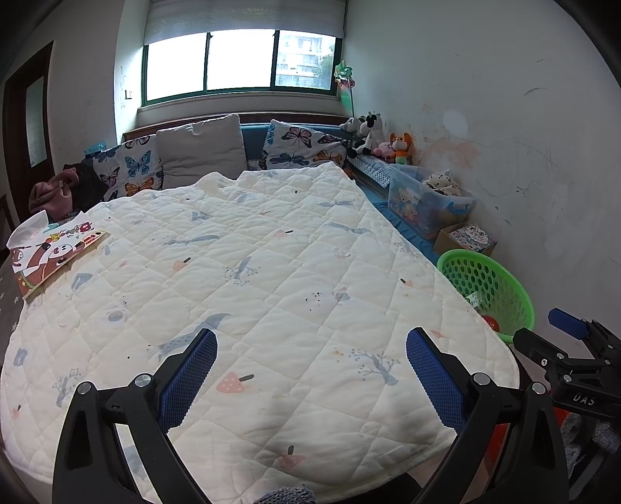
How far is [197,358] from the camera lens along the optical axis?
0.269 ft

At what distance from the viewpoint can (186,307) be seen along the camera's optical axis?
0.269 meters

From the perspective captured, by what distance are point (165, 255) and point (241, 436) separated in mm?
303

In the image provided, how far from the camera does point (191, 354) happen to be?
0.255ft

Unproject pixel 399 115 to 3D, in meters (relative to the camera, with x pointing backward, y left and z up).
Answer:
(-1.360, -0.633, 1.043)

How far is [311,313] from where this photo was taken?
283 millimetres

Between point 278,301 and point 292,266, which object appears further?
point 292,266

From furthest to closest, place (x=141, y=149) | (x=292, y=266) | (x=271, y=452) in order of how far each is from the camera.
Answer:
(x=141, y=149) > (x=292, y=266) > (x=271, y=452)

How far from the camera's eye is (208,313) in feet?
0.874

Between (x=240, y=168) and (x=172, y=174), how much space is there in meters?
0.484

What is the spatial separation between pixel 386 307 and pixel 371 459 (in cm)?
19.2

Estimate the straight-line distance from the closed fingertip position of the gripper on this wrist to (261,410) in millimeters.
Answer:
121

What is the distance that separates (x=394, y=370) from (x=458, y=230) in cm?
102.3

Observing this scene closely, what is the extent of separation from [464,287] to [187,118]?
2.456 metres

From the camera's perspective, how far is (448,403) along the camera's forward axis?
0.204 feet

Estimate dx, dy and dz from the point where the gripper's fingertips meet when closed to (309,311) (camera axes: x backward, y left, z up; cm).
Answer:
(-15.5, -0.1, -2.2)

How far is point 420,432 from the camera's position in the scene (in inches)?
6.62

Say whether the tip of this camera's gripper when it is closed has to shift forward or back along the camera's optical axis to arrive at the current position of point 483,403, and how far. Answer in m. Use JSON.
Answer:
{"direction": "back", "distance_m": 0.083}

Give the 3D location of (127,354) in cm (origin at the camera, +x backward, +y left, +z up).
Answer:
(-20.0, 21.0, -10.5)

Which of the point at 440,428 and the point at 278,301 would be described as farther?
the point at 278,301

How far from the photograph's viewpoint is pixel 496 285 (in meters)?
0.470

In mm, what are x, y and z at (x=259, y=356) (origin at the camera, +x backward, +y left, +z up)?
(-230, 52, -96)

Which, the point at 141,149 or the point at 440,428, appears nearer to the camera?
the point at 440,428

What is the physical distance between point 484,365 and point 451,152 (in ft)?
4.109

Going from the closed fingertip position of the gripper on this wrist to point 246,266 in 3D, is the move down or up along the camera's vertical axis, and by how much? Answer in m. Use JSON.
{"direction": "up", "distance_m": 0.030}

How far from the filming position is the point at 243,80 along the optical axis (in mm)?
1821

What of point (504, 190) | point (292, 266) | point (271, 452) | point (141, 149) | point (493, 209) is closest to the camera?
point (271, 452)
